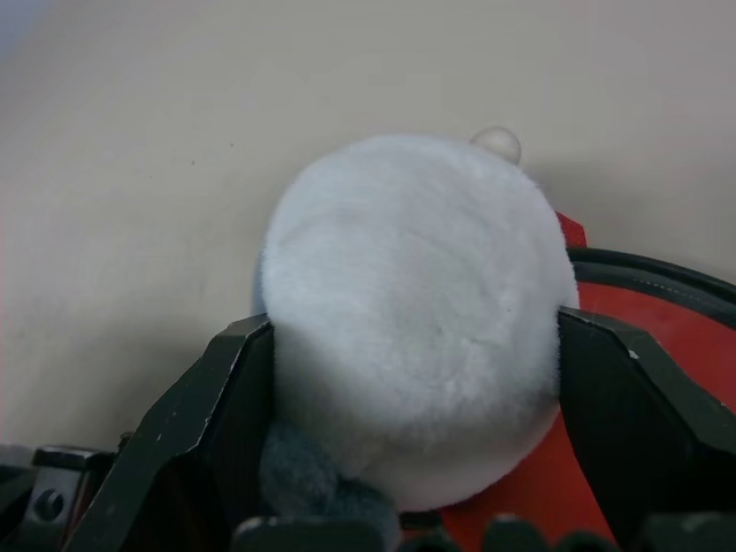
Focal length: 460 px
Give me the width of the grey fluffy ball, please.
5.5 cm
